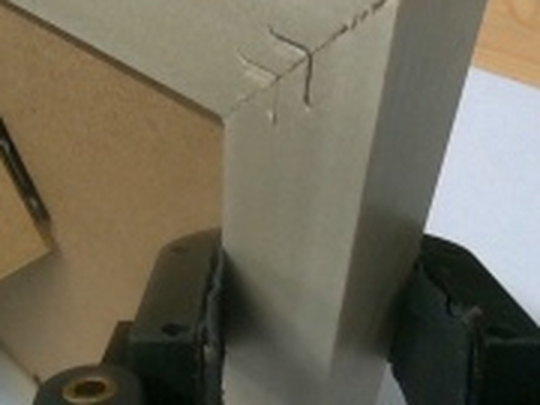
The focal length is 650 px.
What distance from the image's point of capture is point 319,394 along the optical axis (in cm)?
9.1

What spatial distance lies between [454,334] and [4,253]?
145 millimetres

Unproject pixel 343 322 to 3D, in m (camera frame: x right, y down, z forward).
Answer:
(0.010, 0.016, 0.085)

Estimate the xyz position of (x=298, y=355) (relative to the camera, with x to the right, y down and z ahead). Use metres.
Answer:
(0.004, 0.022, 0.091)

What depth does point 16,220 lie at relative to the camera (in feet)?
0.598

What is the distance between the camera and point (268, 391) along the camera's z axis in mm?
99

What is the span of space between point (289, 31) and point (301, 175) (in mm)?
16

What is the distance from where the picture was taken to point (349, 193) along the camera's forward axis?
0.074 m

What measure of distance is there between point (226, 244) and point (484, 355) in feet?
0.125

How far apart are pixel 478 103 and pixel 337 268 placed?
282mm

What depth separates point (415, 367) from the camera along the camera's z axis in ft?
0.304

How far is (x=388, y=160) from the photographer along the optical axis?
0.245 feet

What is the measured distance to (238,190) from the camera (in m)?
0.087

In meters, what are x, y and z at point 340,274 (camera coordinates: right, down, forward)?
(0.009, 0.009, 0.080)

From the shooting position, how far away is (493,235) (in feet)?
0.927

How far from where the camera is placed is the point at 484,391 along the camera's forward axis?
7.4 cm
